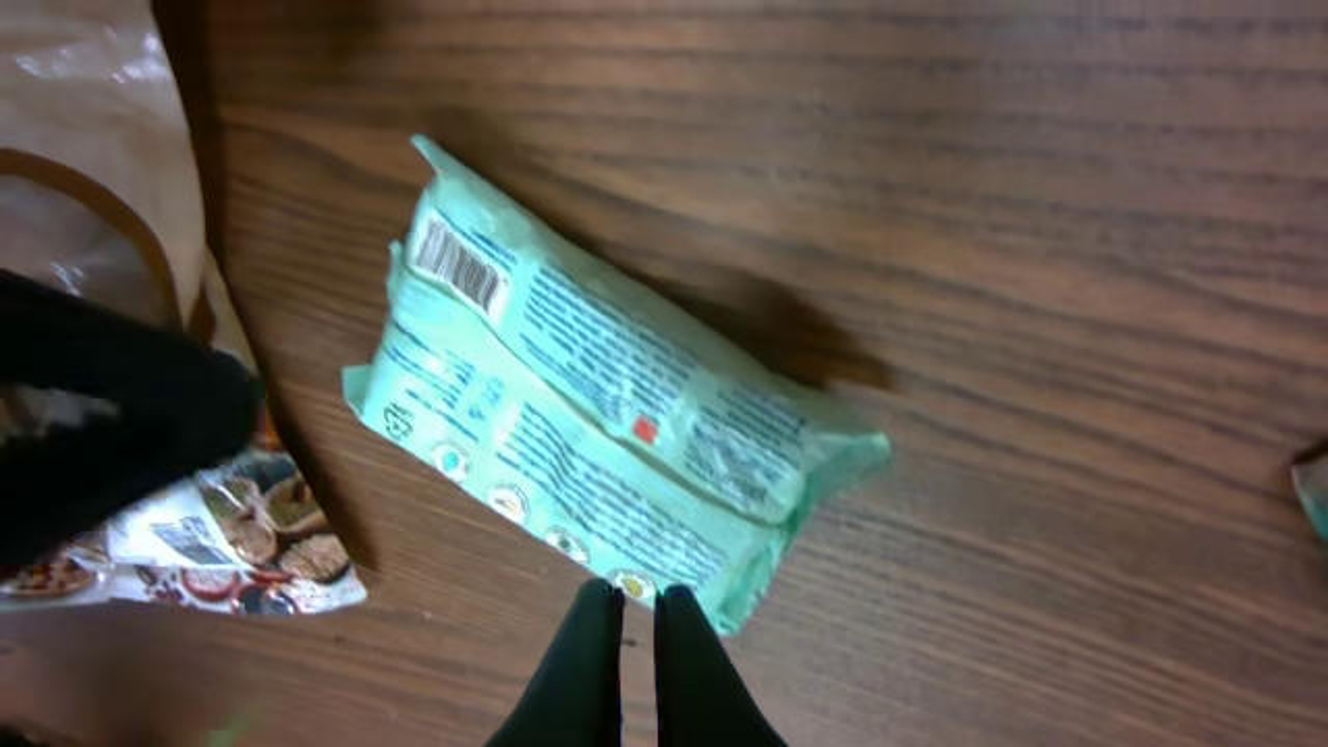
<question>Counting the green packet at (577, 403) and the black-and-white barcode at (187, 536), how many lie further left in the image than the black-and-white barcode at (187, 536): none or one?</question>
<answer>none</answer>
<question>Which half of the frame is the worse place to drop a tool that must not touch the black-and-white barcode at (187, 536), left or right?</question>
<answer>left</answer>
